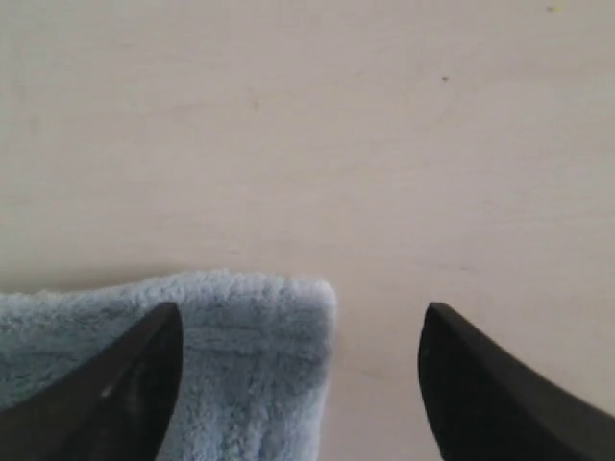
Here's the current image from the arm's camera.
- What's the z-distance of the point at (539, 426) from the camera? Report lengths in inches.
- Approx. 2.7 inches.
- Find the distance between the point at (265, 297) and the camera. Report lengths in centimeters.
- Approx. 13.8 centimeters.
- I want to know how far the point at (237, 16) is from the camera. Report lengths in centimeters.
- Approx. 15.1 centimeters.
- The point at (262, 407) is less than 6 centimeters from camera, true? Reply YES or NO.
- NO.
